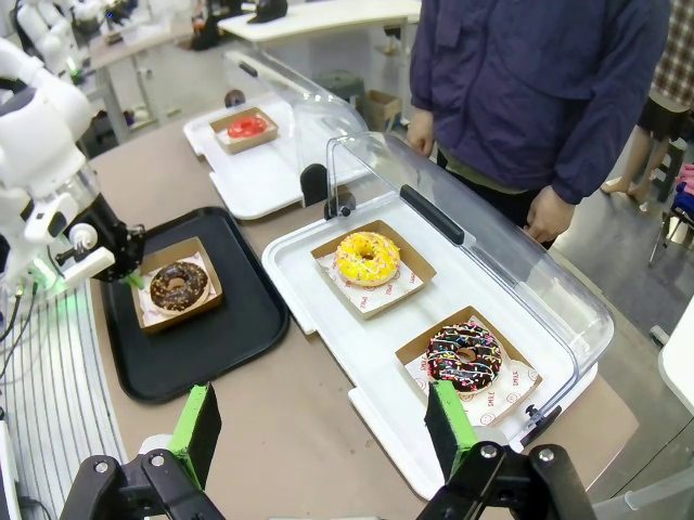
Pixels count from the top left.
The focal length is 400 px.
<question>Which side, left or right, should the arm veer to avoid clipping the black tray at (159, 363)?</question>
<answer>right</answer>
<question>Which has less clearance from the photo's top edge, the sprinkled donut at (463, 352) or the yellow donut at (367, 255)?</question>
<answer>the yellow donut</answer>
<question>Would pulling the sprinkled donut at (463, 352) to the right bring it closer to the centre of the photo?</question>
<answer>no</answer>
